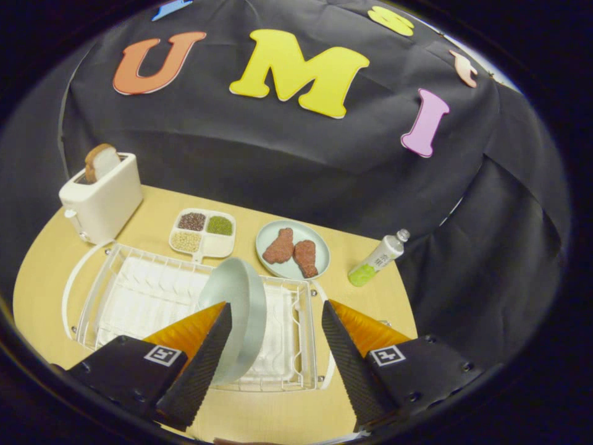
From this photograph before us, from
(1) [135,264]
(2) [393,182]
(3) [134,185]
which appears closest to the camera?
(1) [135,264]

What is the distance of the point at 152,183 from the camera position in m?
0.551

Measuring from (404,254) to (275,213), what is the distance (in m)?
0.728

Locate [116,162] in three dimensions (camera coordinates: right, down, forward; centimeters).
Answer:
(-42.3, -17.2, 30.3)

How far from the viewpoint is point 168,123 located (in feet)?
1.374

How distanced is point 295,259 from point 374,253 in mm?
193

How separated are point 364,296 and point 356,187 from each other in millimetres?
412

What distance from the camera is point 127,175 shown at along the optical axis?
1.040 ft

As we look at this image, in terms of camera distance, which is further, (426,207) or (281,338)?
(426,207)

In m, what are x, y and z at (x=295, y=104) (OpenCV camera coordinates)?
(0.006, -0.375, 0.457)

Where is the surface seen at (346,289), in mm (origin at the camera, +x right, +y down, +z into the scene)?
(132, 197, 479)

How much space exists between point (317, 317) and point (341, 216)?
0.462 m

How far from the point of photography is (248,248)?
486mm

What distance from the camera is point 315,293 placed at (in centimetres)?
43.8

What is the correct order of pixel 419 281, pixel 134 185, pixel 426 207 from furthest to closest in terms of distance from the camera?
pixel 419 281
pixel 426 207
pixel 134 185

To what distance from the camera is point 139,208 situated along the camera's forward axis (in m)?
0.433

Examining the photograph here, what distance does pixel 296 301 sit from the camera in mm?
381

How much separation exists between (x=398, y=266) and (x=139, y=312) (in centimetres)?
113.9

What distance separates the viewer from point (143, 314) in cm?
24.4

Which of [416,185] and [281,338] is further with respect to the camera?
[416,185]

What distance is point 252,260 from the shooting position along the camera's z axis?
458 millimetres

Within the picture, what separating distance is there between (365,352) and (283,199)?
63.0cm

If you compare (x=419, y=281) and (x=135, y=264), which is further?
(x=419, y=281)
